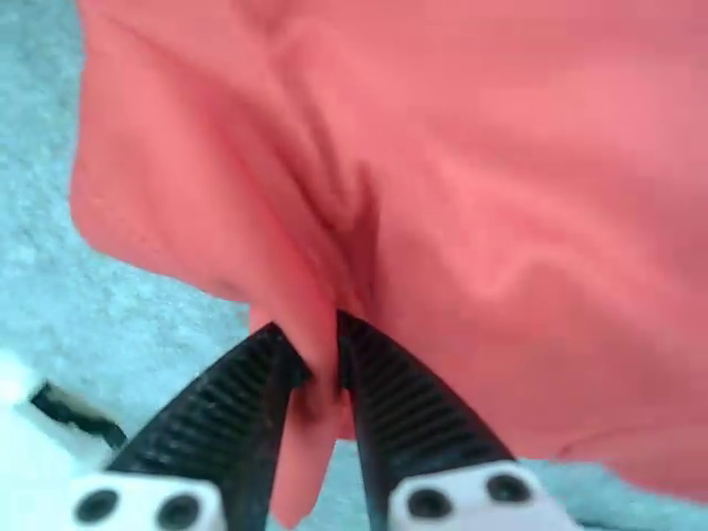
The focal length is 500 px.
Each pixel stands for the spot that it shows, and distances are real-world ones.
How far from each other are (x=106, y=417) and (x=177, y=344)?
7.3cm

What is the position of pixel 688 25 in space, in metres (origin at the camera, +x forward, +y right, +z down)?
(0.095, 0.065, -0.045)

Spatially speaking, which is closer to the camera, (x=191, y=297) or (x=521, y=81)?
(x=521, y=81)

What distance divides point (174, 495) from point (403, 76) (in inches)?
3.69

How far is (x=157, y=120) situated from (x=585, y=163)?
10.4 centimetres

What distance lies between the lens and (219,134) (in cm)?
12.8

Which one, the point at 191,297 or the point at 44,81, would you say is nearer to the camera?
the point at 44,81

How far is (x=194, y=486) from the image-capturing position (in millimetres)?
76

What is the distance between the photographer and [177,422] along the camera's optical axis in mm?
92

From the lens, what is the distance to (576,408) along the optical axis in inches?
5.98

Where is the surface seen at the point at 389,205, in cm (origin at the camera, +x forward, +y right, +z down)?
(13.3, 1.1, -1.4)

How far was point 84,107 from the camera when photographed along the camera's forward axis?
5.34 inches

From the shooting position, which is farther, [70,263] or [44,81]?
[70,263]

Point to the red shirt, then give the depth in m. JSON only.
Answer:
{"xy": [465, 166], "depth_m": 0.122}

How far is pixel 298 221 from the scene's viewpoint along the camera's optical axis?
139 mm

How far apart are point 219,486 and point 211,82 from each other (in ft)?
0.300

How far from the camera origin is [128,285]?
0.587ft

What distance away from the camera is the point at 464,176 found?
0.124 meters
